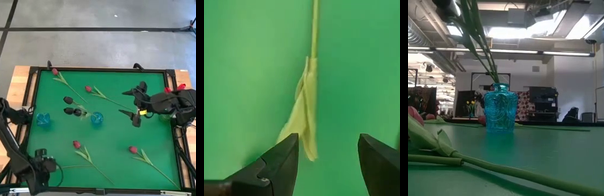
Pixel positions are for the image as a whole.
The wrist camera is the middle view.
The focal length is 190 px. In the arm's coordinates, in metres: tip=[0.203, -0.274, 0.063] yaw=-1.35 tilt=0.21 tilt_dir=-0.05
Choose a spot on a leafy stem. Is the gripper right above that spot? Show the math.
Leafy stem: pixel (306, 109)
Going straight down, the gripper lands at: (312, 118)
Offset right in the image ≈ -0.006 m
Offset up in the image ≈ 0.007 m
Image right, in the arm's axes = (cos(yaw), sin(yaw)) = (cos(-1.35), sin(-1.35)) = (0.219, -0.976)
Image up, in the arm's axes = (-sin(yaw), cos(yaw)) = (0.976, 0.219)
Move = offset right · image right + offset up · image up = -0.006 · (0.219, -0.976) + 0.007 · (0.976, 0.219) = (0.006, 0.007) m
Target = tip + move = (0.203, -0.274) + (0.006, 0.007) = (0.209, -0.267) m
Distance to move = √(0.006² + 0.007²) = 0.009 m
Lined up (within 0.02 m)? 0.009 < 0.02, so yes
